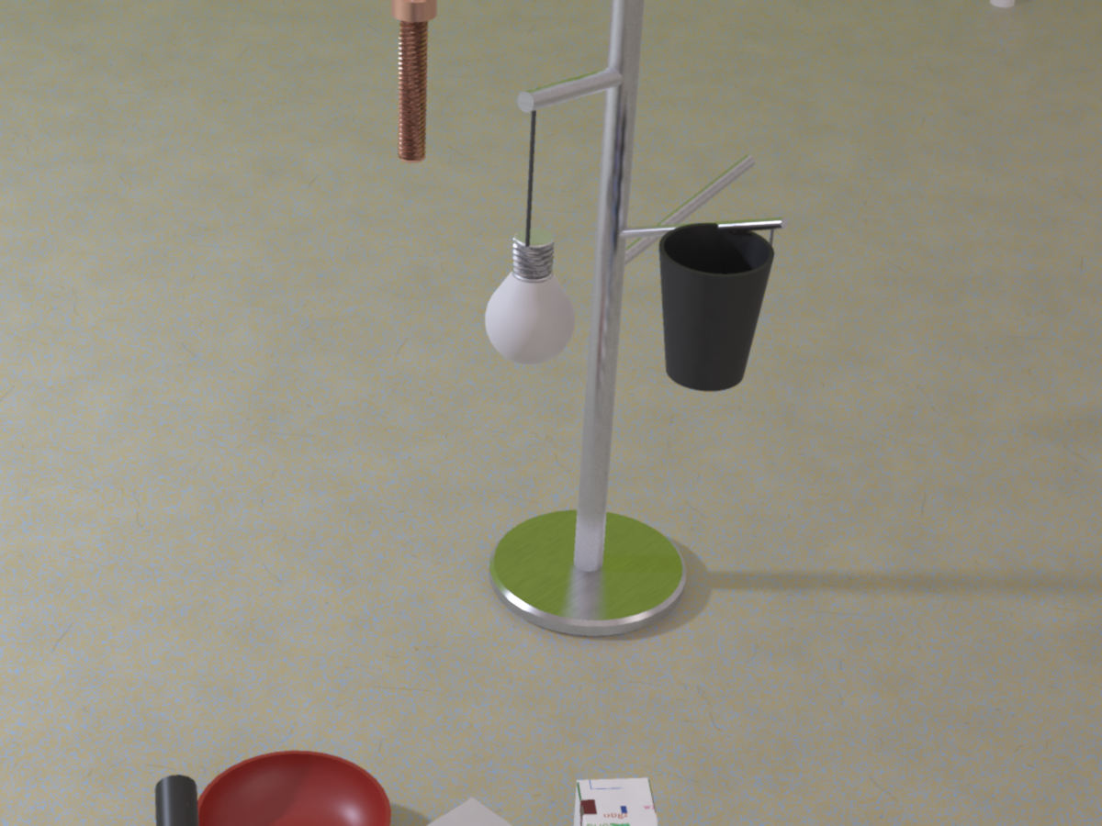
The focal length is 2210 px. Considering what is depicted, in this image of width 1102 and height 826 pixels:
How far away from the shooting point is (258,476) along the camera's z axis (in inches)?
65.58

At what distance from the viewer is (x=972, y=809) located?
1.385 m

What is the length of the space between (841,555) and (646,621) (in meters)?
0.178

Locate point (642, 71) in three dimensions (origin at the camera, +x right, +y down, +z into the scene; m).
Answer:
(0.098, -0.367, 2.366)

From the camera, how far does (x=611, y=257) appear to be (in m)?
1.427

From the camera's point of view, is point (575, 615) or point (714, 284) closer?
point (714, 284)

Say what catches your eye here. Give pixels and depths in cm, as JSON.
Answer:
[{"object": "cup", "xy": [711, 302], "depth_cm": 131.7}]

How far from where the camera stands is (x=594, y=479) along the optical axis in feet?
4.979

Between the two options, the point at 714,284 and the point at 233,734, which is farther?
the point at 233,734

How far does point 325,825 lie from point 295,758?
4.6 centimetres

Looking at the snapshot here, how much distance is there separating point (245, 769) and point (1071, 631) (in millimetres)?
592

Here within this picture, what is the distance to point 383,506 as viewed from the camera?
5.382ft

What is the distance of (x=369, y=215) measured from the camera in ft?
6.710

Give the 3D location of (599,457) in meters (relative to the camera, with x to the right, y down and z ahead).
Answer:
(0.033, 0.030, 1.508)

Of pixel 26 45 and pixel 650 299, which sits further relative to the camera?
pixel 26 45

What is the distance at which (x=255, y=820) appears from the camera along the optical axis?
1.338m

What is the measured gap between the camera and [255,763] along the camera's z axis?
4.419ft

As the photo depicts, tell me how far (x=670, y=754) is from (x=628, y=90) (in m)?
0.424
